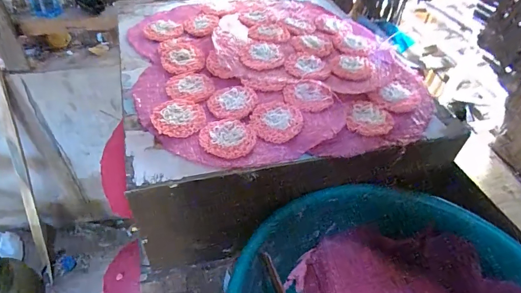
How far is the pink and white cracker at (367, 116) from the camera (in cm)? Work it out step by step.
Edges: (346, 119), (393, 118)
Real size ≈ 7.4 cm
Size in the image = √((393 − 346)² + (119 − 118)²) = 47 px
Focal length ≈ 340 px
Depth = focal length × real size / size in the image = 340 × 7.4 / 47 = 53.5 cm
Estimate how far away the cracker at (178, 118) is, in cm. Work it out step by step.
Edges: (150, 118), (206, 118)
Real size ≈ 8.7 cm
Size in the image = 206 − 150 = 56 px
Depth = focal length × real size / size in the image = 340 × 8.7 / 56 = 52.8 cm
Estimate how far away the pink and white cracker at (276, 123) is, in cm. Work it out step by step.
Edges: (249, 122), (303, 122)
Real size ≈ 8.2 cm
Size in the image = 303 − 249 = 54 px
Depth = focal length × real size / size in the image = 340 × 8.2 / 54 = 51.6 cm
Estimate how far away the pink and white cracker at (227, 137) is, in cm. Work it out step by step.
Edges: (198, 138), (257, 138)
Real size ≈ 8.6 cm
Size in the image = 257 − 198 = 59 px
Depth = focal length × real size / size in the image = 340 × 8.6 / 59 = 49.6 cm
